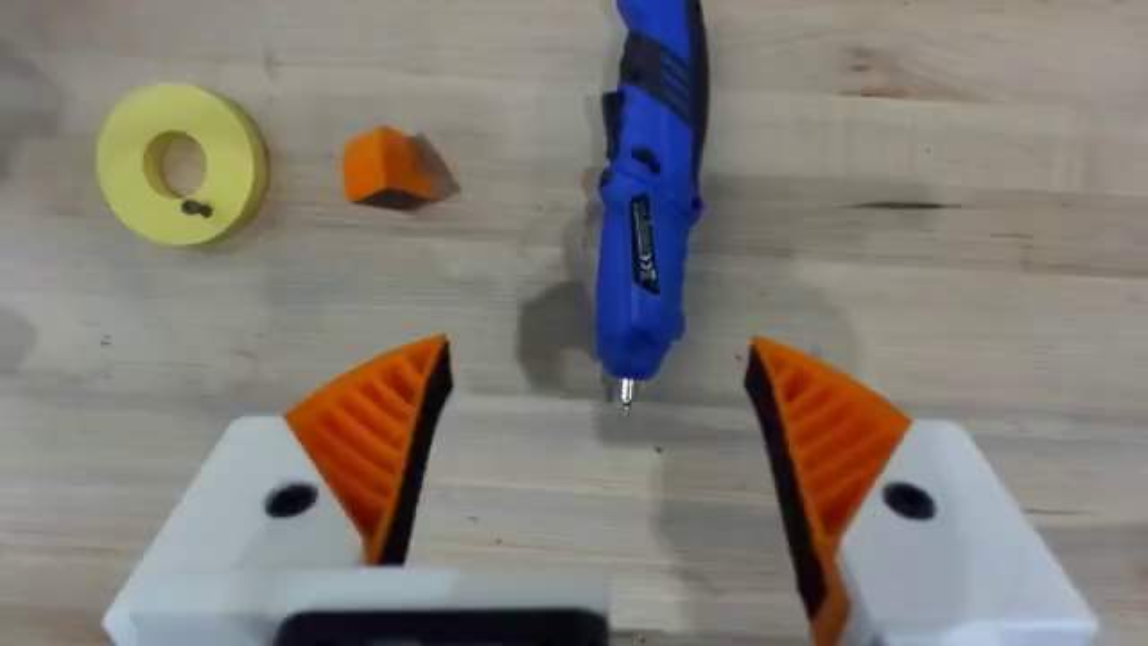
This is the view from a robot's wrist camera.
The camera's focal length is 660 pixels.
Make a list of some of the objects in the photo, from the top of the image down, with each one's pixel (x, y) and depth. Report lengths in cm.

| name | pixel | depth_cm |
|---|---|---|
| blue electric screwdriver | [657, 117] | 33.0 |
| yellow tape roll | [133, 137] | 36.2 |
| orange block | [382, 167] | 29.9 |

